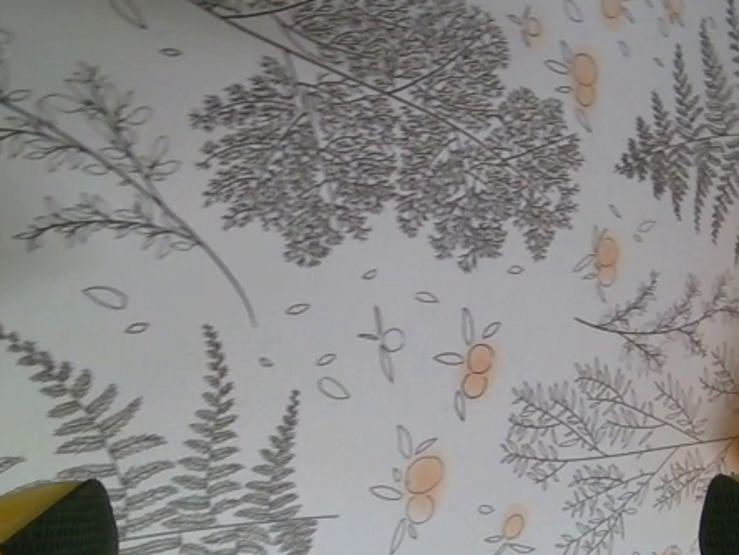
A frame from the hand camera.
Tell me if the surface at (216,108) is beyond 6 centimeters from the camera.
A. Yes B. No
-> A
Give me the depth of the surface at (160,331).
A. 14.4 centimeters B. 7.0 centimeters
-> A
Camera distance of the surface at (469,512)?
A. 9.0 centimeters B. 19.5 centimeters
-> B
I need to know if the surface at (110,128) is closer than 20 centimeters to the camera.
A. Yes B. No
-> A
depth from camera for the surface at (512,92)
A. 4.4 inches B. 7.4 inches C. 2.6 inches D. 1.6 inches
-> B
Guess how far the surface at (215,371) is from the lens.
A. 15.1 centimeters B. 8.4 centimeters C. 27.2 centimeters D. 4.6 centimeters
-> A
